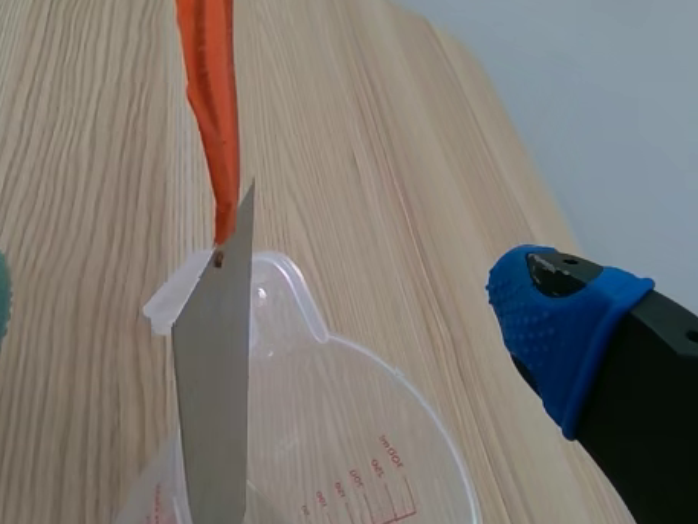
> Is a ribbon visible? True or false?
True.
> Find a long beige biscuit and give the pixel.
I don't see any long beige biscuit in this image.
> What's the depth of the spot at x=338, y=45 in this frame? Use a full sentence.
The range from the camera to the spot at x=338, y=45 is 52.3 centimeters.
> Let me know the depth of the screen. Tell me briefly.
I don't see the screen anywhere in the frame.
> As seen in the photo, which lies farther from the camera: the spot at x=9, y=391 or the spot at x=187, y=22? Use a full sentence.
In terms of distance to the camera, between the spot at x=9, y=391 and the spot at x=187, y=22 the larger belongs to the spot at x=9, y=391.
